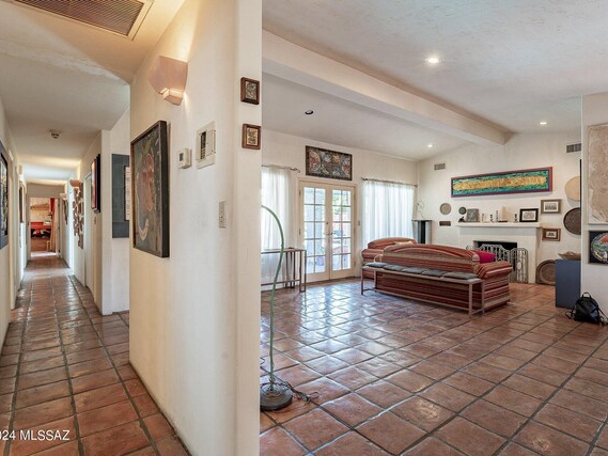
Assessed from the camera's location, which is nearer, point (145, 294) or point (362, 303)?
point (145, 294)

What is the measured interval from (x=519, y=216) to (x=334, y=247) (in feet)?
12.3

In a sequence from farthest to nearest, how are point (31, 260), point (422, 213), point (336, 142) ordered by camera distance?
point (31, 260) → point (422, 213) → point (336, 142)

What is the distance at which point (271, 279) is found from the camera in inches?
234

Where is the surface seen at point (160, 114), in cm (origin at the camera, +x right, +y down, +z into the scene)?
(-93, -74, 225)

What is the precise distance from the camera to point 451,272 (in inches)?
178

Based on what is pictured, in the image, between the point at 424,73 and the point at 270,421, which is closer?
the point at 270,421

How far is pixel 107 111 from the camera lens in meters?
3.66

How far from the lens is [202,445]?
1696 millimetres

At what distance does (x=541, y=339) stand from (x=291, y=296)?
10.9 feet

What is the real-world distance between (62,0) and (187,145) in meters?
1.03

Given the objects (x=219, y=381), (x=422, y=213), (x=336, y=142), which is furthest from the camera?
(x=422, y=213)

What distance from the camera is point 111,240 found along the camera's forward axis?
4.46 meters

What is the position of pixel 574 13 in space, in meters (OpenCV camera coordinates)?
(2.09, -1.66, 2.54)

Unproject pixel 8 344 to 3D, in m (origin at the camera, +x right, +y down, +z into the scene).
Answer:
(-2.89, 1.14, 3.45)

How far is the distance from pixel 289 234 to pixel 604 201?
449cm

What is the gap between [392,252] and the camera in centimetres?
540

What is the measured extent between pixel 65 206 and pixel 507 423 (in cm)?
1116

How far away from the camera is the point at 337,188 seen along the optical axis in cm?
696

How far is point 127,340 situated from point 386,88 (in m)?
4.01

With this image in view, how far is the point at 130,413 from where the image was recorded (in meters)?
2.19

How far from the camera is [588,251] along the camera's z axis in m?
4.08

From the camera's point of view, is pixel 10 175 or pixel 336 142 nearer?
pixel 10 175
